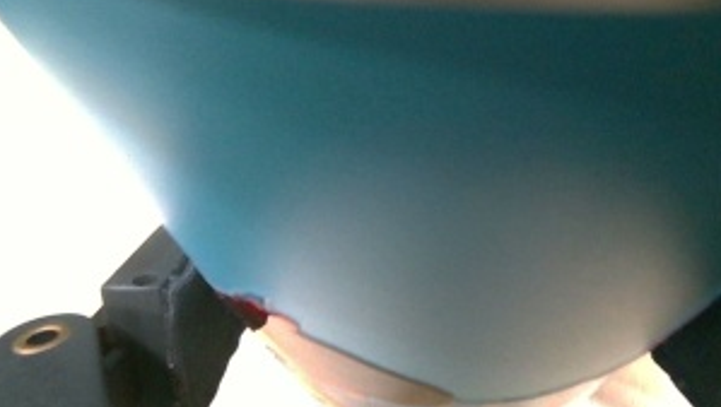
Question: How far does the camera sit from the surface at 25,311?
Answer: 21.1 centimeters

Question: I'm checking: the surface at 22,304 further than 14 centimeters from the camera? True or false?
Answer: true

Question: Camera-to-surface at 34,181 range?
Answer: 25.6 centimeters

